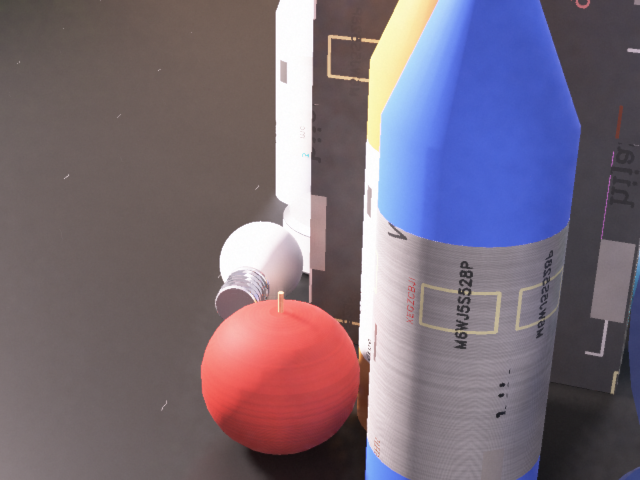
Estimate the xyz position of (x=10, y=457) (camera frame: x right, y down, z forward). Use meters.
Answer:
(-0.149, 0.105, 0.525)

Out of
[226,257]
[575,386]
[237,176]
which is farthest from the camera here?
[237,176]

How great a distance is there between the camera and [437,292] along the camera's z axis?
410 millimetres

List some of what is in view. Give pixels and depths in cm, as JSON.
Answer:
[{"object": "bulb", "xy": [257, 266], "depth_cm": 63.1}]

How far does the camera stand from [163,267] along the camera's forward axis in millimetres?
713

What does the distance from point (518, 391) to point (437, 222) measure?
8.2 centimetres

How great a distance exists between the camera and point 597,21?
50.9 cm

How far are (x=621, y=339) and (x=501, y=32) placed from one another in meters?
0.244

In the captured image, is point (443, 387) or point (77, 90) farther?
point (77, 90)

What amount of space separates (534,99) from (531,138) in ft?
0.046

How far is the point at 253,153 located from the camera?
35.75 inches

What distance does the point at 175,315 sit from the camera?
0.655 m

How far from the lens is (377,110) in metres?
0.480

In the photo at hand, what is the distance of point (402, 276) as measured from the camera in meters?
0.417

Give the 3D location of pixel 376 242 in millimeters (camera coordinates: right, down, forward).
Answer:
(23, 1, 435)

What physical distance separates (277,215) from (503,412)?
38.6 centimetres

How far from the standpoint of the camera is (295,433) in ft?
1.640

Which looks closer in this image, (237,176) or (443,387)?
(443,387)
